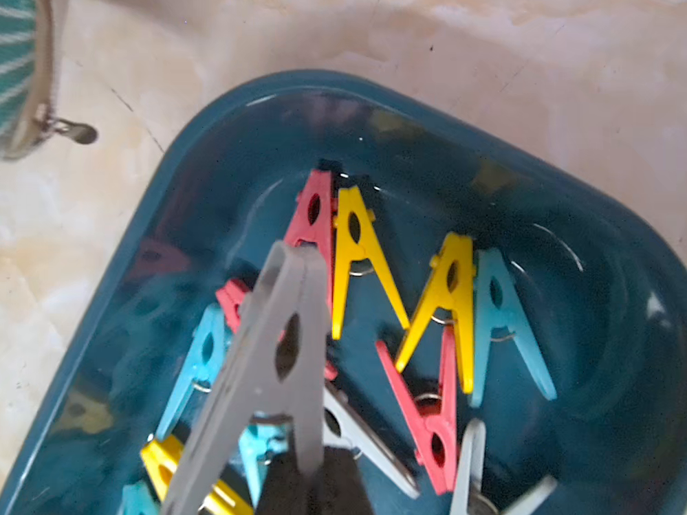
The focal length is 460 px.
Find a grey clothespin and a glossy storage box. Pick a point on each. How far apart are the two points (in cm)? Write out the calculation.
Grey clothespin: at (272, 375), depth ≈ 9.2 cm
Glossy storage box: at (612, 301), depth ≈ 14.8 cm
Difference in the image plane ≈ 10.5 cm
Depth difference = 14.8 − 9.2 = 5.6 cm
Distance = √(difference in the image plane² + depth difference²) = √(10.5² + 5.6²) = 11.9 cm
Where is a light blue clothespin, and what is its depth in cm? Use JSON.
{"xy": [497, 315], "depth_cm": 17.9}
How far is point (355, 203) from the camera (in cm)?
18.8
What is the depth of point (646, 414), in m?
0.134
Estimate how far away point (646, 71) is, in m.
0.191
